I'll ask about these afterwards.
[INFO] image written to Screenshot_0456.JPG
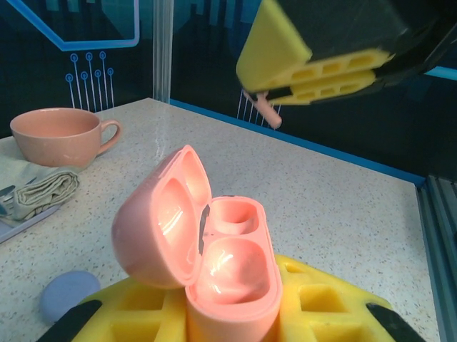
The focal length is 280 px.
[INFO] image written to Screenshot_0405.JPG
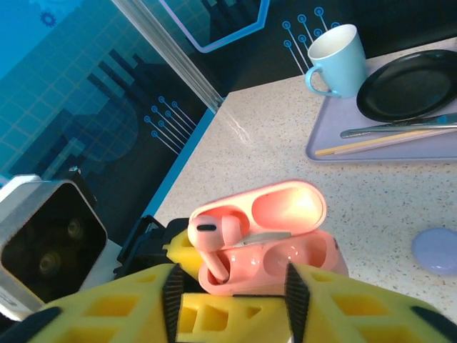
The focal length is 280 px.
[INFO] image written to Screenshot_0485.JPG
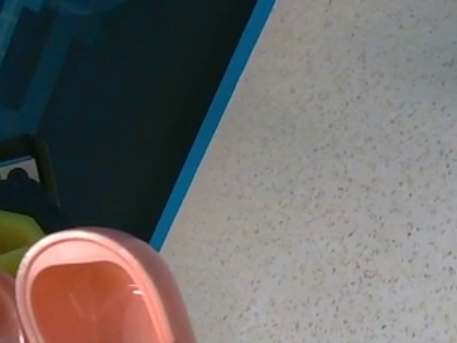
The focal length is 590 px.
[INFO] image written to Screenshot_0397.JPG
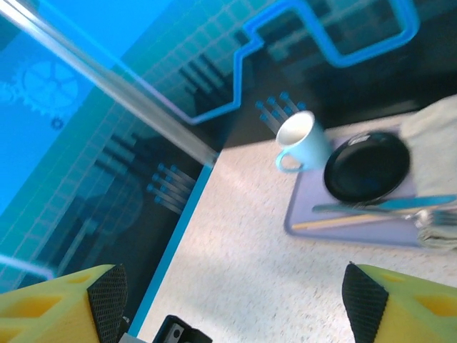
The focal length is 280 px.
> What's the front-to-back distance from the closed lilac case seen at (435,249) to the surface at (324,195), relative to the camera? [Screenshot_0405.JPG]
Estimated 14.5 centimetres.
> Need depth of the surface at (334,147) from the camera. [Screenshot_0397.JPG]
It's 58.4 centimetres away.
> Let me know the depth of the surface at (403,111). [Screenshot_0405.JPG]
I'd estimate 41.1 centimetres.
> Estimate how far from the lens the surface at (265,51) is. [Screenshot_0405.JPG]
It's 66.1 centimetres away.
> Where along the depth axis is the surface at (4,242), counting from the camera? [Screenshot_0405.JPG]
Its depth is about 9.2 centimetres.
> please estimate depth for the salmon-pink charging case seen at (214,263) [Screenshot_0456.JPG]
I'd estimate 6.9 centimetres.
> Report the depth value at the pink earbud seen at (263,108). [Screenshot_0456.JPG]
About 14.1 centimetres from the camera.
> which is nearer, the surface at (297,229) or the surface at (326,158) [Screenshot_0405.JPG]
The surface at (297,229) is the nearer one.
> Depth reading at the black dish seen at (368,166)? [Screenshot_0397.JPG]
Its depth is about 49.3 centimetres.
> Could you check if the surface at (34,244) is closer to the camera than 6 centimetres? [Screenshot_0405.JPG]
no
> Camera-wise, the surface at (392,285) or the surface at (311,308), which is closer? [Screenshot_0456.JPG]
The surface at (311,308) is closer.
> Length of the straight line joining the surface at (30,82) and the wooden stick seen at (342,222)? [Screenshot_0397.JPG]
approx 76.7 centimetres
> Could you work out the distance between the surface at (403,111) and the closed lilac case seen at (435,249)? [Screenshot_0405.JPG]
Best guess: 21.8 centimetres.
